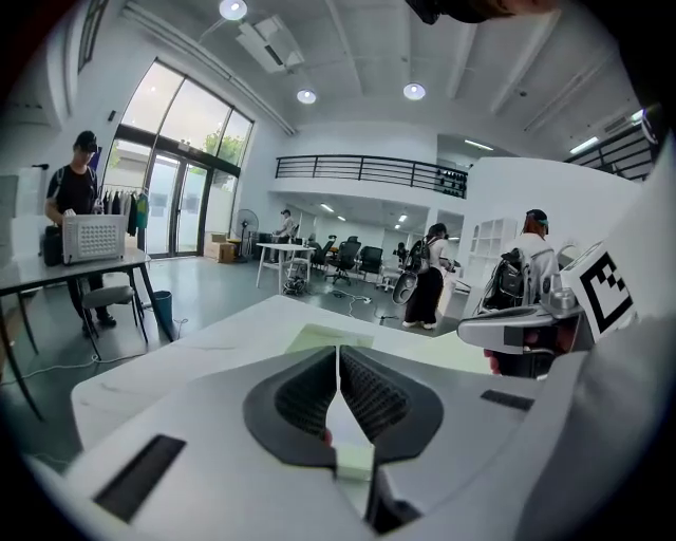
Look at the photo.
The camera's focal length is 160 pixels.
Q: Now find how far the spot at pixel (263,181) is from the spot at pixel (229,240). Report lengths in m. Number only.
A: 2.56
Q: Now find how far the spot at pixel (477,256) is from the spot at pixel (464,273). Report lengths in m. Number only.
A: 0.75
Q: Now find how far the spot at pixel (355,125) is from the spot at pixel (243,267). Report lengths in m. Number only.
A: 6.11
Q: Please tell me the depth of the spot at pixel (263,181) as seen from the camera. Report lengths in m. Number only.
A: 5.18
